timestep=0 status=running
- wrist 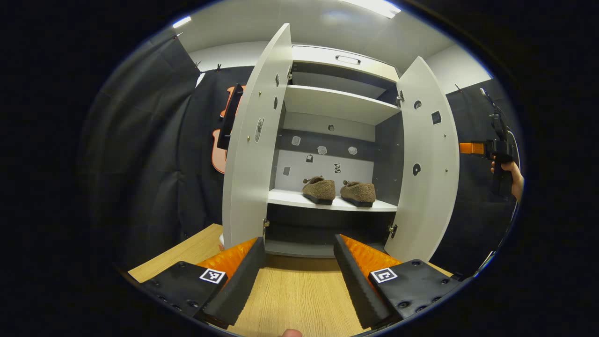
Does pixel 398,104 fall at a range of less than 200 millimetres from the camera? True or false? False
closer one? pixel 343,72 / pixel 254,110 Pixel 254,110
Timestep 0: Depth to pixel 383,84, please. 511 millimetres
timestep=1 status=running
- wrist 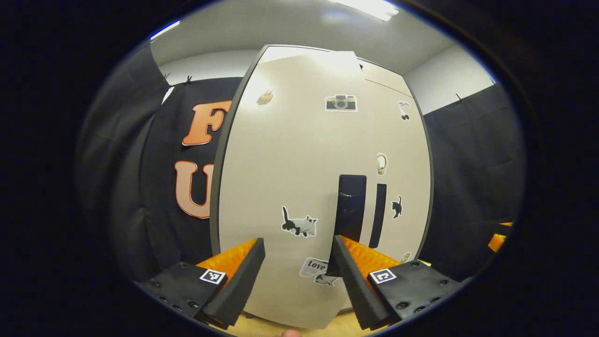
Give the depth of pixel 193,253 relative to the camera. 632 millimetres
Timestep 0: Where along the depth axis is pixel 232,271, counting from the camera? 77 millimetres
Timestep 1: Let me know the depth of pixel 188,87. 710 millimetres
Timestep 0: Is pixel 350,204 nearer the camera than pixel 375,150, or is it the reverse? Pixel 350,204
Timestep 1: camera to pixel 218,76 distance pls 789 millimetres
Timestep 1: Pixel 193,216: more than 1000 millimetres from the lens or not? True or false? False
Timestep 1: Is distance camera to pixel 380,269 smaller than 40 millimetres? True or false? False
